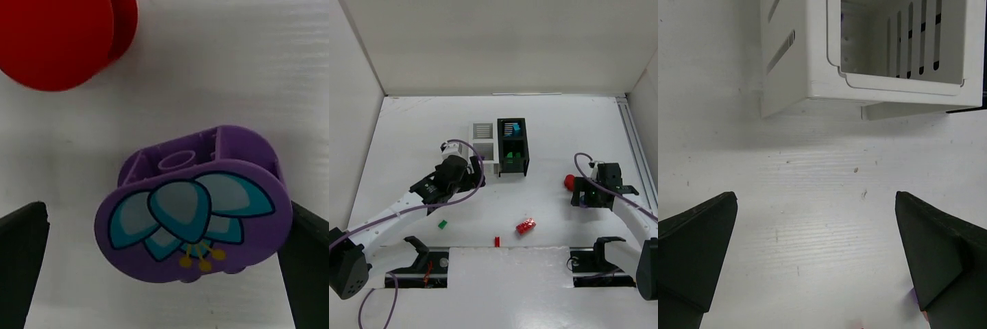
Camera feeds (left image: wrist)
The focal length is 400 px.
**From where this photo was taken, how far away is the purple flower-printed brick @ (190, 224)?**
Roughly 123 millimetres.

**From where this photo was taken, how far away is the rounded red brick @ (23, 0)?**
Roughly 100 millimetres.

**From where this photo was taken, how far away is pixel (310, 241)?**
Roughly 107 millimetres.

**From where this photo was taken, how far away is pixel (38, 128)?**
Roughly 151 millimetres.

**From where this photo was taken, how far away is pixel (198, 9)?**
Roughly 124 millimetres.

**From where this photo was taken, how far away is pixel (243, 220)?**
Roughly 119 millimetres.

